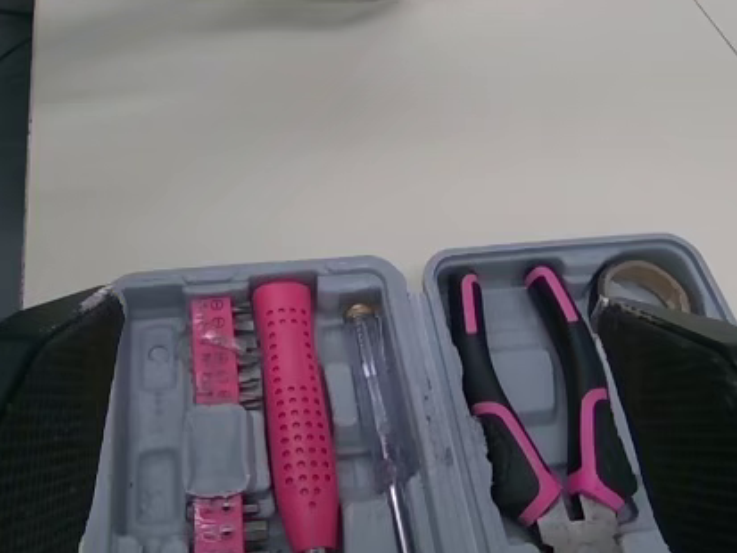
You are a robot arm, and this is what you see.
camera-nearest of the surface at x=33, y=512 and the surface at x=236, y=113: the surface at x=33, y=512
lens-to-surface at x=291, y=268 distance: 281 millimetres
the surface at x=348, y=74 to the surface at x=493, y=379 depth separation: 104 millimetres
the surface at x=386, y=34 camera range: 389 millimetres
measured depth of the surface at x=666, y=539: 90 millimetres
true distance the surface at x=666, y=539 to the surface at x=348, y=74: 316 millimetres
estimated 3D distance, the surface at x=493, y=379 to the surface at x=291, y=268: 89 millimetres
